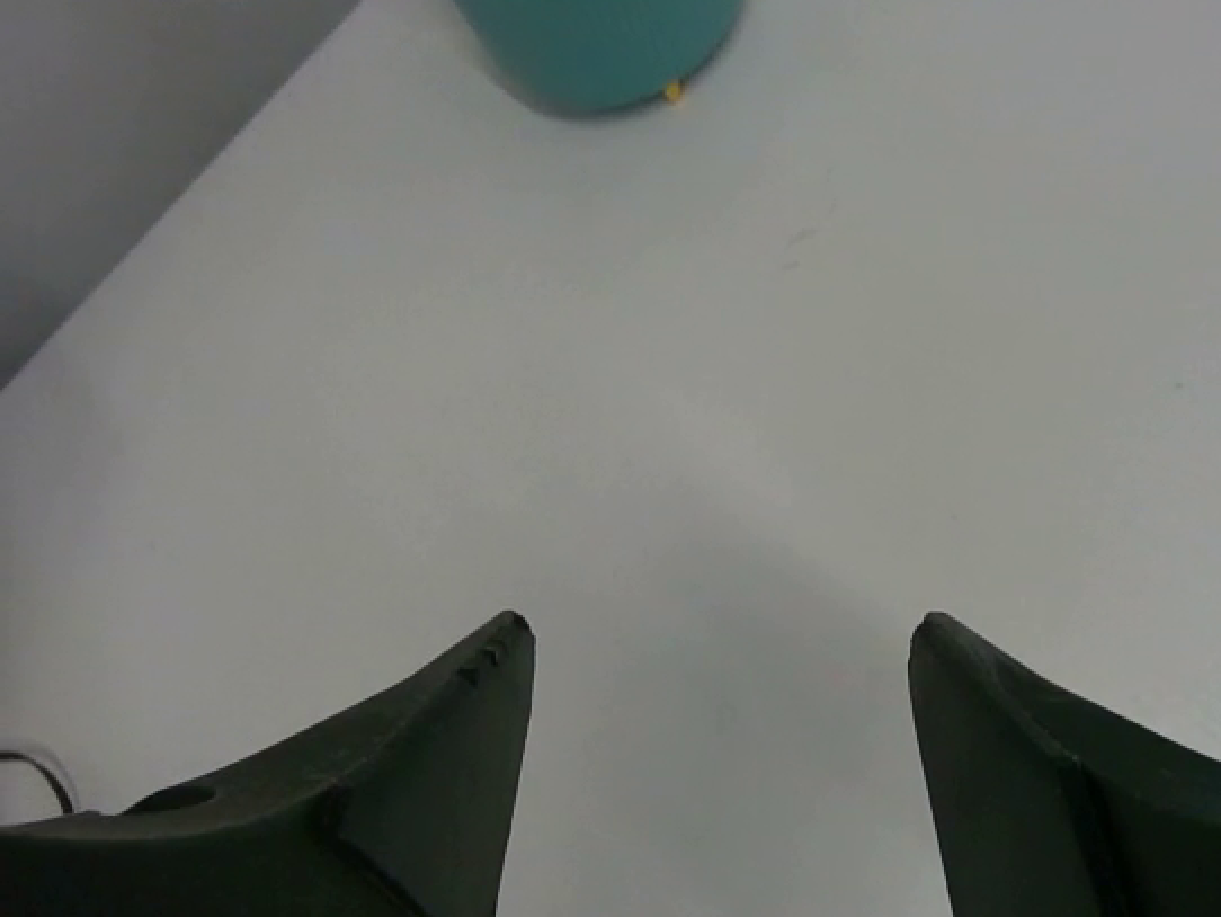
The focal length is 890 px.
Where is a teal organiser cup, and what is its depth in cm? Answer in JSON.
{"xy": [589, 28], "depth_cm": 39.9}
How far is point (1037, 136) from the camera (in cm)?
41.0
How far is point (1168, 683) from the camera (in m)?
0.331
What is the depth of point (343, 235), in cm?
49.6
